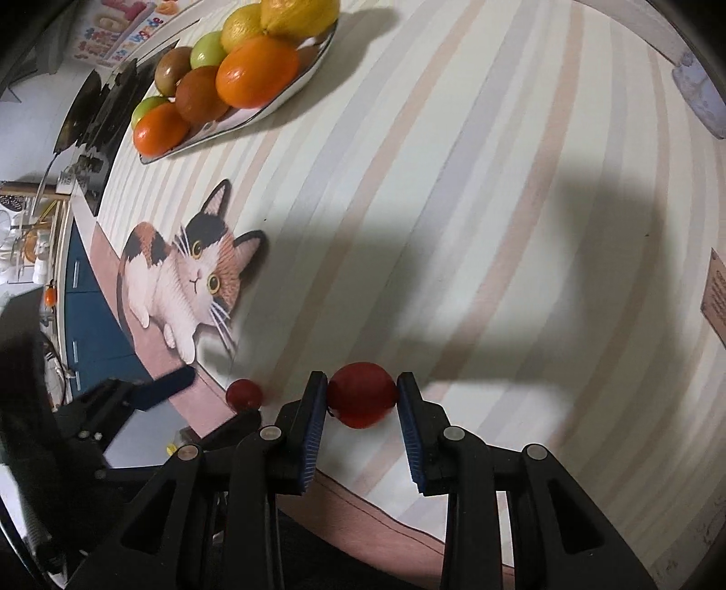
Q1. Please work out how wide the larger red fruit is. Tell me briefly.
A1. About 3.2 centimeters.

Q2. Determine the distance from the larger red fruit at (362, 394) to the white plate at (291, 93). Tell me briefly.
A2. approx 19.6 centimeters

Q3. Looking at this photo, what's the depth of the white plate? Tell me briefly.
A3. Roughly 14.9 centimeters.

Q4. From the camera, how far is the larger red fruit? Tell me briefly.
A4. Its depth is about 11.8 centimeters.

